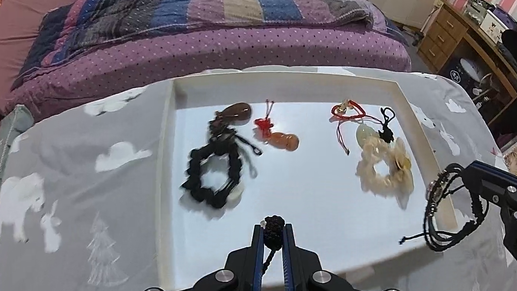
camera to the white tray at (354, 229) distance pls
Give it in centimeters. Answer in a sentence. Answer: The depth of the white tray at (354, 229) is 23.3 cm.
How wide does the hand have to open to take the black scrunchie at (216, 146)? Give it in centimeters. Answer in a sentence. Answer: To grasp the black scrunchie at (216, 146), the gripper must open about 5.3 cm.
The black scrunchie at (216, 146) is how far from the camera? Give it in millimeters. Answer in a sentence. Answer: The black scrunchie at (216, 146) appears at a camera distance of 234 mm.
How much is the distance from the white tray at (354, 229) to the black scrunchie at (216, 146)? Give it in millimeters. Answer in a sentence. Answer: distance from the white tray at (354, 229) to the black scrunchie at (216, 146) is roughly 170 mm
